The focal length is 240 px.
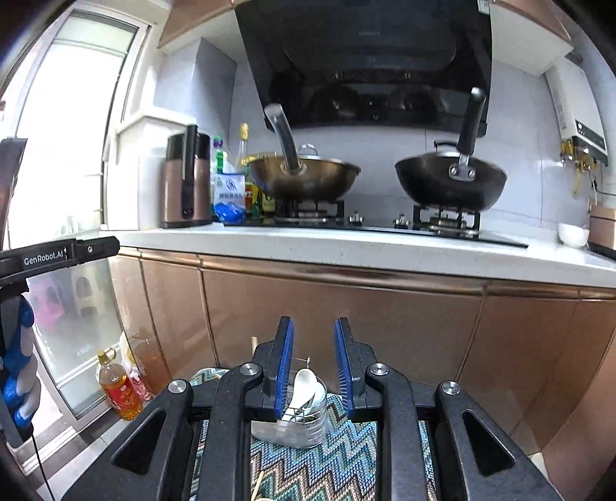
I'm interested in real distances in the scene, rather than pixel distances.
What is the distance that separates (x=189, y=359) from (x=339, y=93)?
1.014 meters

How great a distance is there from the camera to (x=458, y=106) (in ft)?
1.981

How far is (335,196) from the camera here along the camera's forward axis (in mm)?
642

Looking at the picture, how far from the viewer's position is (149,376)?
73.4 cm

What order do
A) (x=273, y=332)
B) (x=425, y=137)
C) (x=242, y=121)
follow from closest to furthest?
1. (x=273, y=332)
2. (x=425, y=137)
3. (x=242, y=121)

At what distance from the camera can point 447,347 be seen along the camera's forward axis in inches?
14.57

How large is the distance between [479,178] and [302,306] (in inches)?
18.15

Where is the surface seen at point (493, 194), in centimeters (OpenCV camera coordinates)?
(43.0, -16.3, 42.9)

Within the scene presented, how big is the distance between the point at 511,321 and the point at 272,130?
103.5 cm

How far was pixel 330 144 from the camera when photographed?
87.9 centimetres

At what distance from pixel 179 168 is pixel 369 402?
62.6cm

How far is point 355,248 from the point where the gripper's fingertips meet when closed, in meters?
0.252

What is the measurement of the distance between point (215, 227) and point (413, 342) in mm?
496

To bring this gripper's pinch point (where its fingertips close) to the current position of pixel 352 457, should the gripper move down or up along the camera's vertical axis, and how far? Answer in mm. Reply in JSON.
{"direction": "down", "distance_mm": 290}

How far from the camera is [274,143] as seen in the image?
938 millimetres

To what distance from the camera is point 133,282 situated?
0.585 m

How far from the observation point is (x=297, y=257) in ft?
1.309

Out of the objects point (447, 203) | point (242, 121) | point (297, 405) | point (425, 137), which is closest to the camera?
point (297, 405)

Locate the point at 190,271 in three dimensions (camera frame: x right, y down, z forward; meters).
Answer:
(-0.278, 0.019, 0.488)

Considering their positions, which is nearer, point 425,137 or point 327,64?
point 327,64

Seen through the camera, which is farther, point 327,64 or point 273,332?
point 327,64

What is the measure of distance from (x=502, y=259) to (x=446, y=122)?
674mm

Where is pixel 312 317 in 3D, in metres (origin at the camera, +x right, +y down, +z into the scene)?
(-0.003, 0.101, 0.427)

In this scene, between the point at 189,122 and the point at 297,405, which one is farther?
the point at 189,122

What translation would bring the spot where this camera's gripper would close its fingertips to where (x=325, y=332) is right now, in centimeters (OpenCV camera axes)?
(2.0, 9.3, 29.9)

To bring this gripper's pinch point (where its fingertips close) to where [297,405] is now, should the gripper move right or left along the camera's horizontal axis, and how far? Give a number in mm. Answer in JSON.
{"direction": "left", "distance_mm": 25}

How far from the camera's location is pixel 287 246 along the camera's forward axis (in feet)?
1.306
